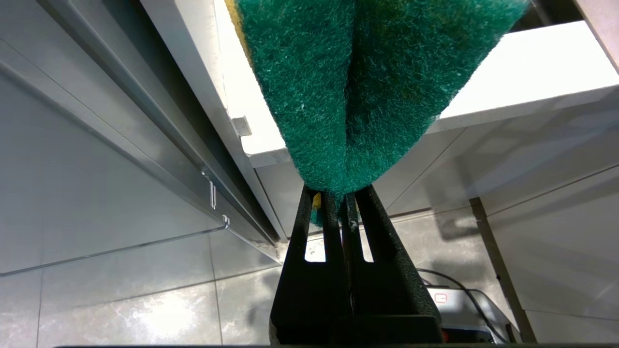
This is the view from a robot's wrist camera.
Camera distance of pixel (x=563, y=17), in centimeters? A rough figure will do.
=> Roughly 46 cm from the viewpoint.
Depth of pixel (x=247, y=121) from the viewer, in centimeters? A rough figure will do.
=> About 36 cm.
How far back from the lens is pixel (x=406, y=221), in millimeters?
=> Roughly 1215 mm from the viewpoint.
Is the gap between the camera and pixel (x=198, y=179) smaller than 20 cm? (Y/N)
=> N
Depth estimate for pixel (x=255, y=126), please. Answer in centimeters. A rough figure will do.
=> 37 cm.
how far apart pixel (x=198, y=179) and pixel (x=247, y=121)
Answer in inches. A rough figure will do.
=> It's about 3 in.
